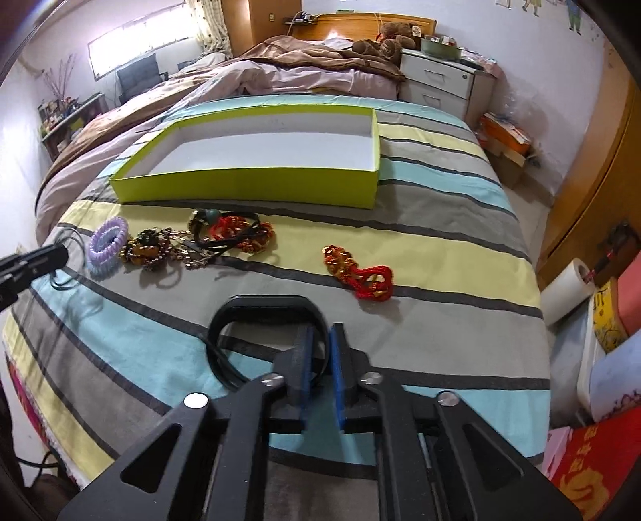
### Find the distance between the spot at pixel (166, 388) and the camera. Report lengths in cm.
About 10.6 cm.

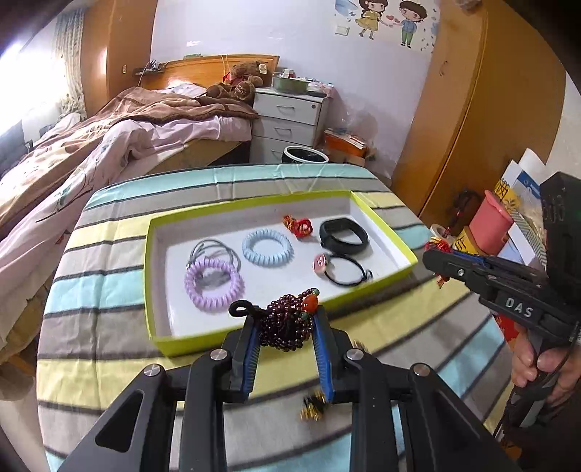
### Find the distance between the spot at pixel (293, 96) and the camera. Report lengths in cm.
About 100.0 cm.

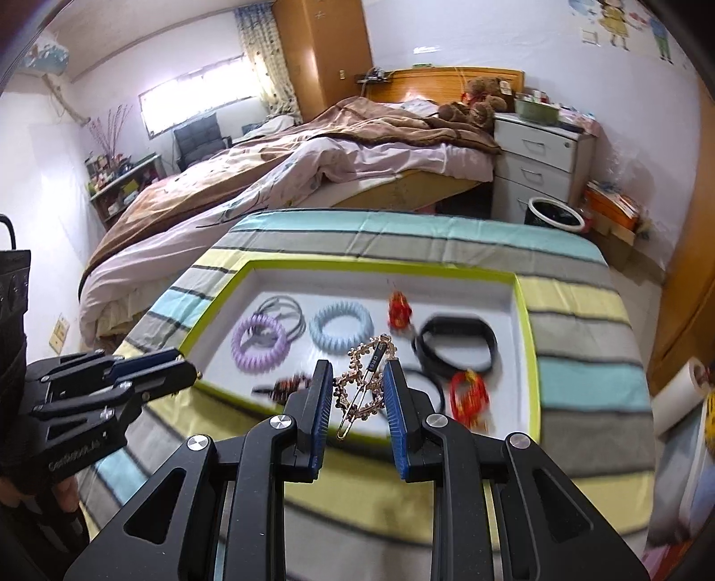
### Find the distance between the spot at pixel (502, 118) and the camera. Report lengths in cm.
About 85.4 cm.

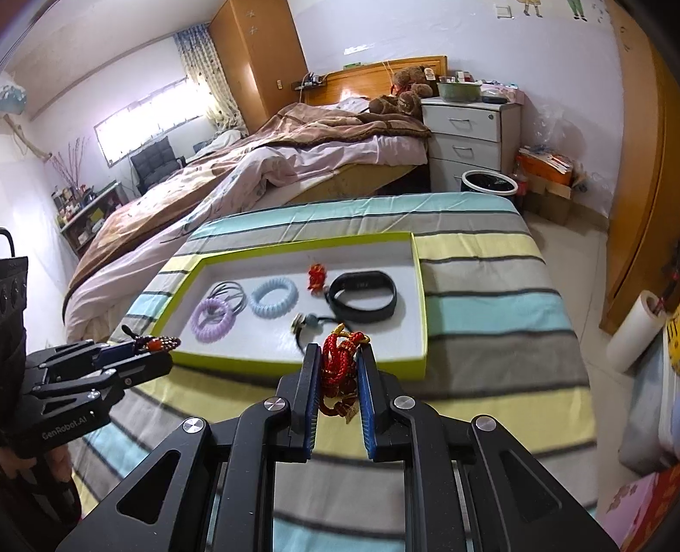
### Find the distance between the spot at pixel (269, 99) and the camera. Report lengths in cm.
About 196.4 cm.

